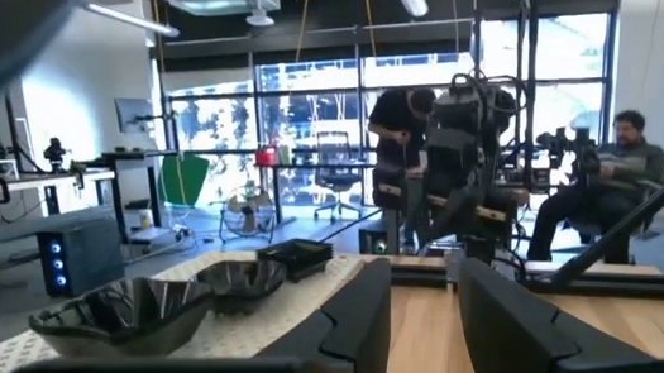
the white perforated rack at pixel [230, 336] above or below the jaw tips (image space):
below
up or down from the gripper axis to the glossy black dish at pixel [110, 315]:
down
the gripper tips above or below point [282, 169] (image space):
below
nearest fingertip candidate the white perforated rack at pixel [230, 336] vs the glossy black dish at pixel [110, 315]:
white perforated rack
